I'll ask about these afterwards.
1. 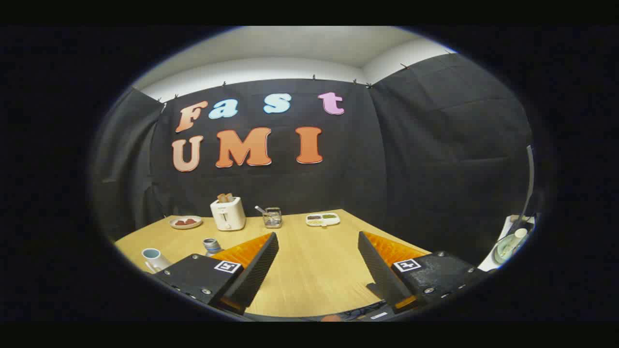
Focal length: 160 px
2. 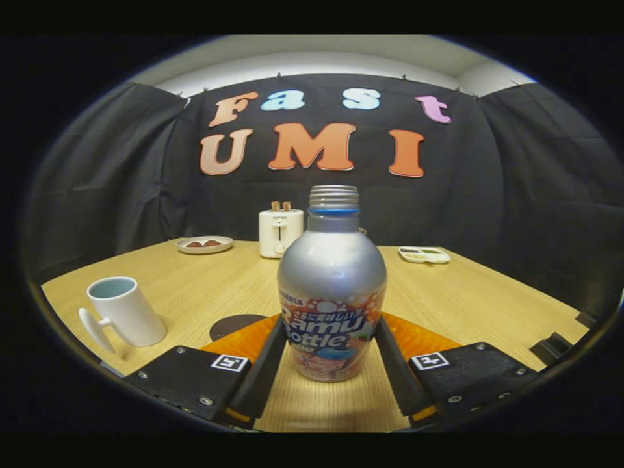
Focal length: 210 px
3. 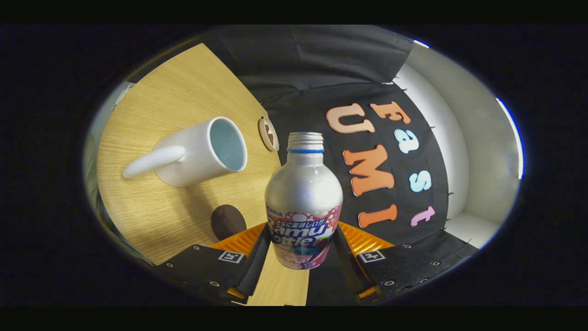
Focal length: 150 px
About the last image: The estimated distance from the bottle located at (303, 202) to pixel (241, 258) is 6 cm.
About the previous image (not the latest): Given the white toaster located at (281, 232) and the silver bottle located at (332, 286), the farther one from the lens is the white toaster.
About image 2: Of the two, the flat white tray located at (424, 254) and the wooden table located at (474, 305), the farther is the flat white tray.
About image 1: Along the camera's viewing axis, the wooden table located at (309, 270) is 34 cm out.
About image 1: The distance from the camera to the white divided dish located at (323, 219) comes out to 73 cm.
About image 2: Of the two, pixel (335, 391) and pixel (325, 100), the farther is pixel (325, 100).
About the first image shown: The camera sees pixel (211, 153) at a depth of 84 cm.
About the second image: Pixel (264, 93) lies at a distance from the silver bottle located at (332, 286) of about 121 cm.
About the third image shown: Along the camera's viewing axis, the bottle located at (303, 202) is 10 cm out.
